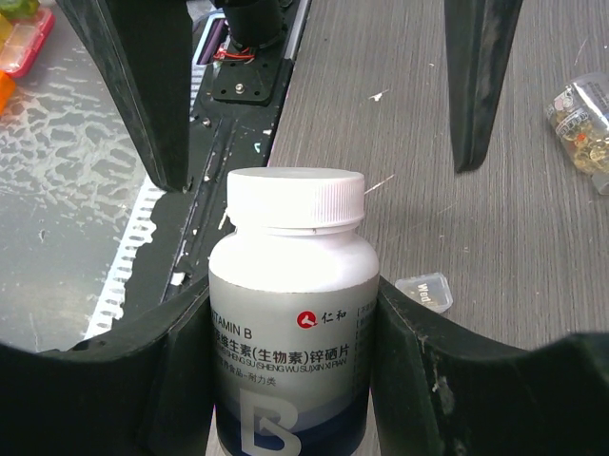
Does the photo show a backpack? no
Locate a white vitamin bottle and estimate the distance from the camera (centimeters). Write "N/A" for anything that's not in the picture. (290, 285), 9.0 centimeters
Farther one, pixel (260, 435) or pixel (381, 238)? pixel (381, 238)
